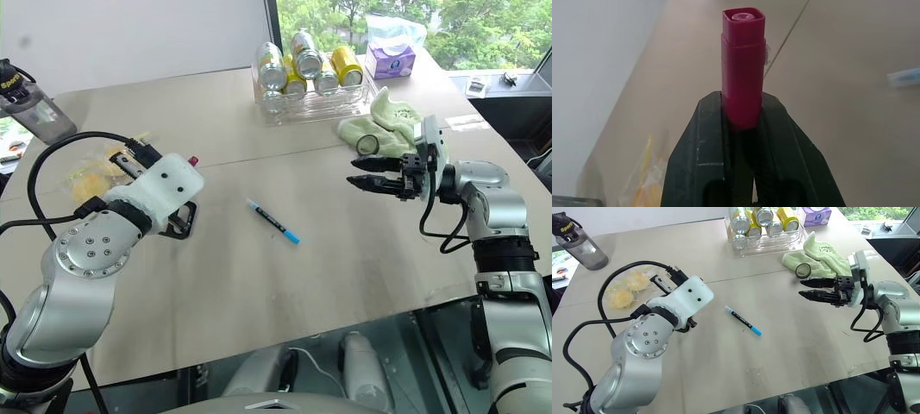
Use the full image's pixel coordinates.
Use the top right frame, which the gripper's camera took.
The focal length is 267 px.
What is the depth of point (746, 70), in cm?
6.8
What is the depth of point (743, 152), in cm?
7.6
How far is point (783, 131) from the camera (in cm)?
6.8
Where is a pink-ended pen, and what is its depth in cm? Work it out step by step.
Pixel: (744, 59)
Edges: (743, 8), (745, 129)
Size in pixels = sqrt((745 - 743)^2 + (129 - 8)^2) = 121 px
Physical size: about 3.3 cm
Distance = focal length * physical size / size in pixels = 267 * 3.3 / 121 = 7.3 cm
